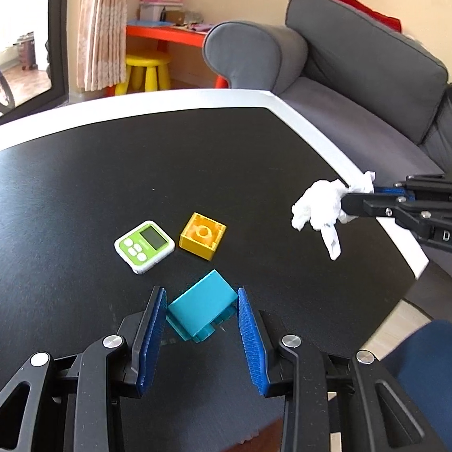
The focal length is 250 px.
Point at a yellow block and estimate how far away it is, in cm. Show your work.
Position in the image: (202, 236)
Endpoints: (193, 253), (209, 218)
Apparent size = sqrt((209 - 193)^2 + (253 - 218)^2) = 38 px
Real size: about 3.7 cm
Distance from the camera = focal length * real size / apparent size = 250 * 3.7 / 38 = 24.3 cm
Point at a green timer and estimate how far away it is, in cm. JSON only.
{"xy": [144, 247], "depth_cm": 22.4}
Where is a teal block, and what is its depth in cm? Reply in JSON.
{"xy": [201, 310], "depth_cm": 11.2}
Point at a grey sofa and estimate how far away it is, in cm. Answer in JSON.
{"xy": [360, 65], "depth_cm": 68.1}
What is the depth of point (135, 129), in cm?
34.6
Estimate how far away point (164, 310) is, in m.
0.109
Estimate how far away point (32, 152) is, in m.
0.286
